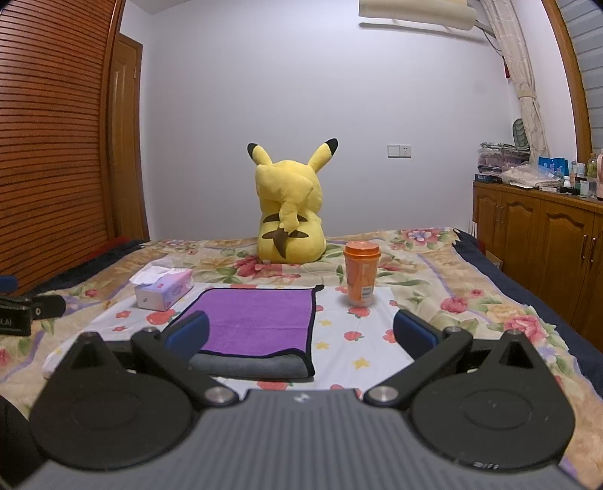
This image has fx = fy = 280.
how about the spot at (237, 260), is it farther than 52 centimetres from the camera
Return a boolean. True
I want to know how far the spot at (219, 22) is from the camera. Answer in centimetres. Approximately 159.9 centimetres.
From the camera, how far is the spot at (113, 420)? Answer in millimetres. I'd say 39 millimetres.
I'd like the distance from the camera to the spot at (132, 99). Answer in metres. About 1.685 metres.
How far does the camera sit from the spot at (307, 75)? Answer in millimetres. 1699 millimetres.
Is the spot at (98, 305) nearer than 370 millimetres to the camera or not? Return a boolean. False
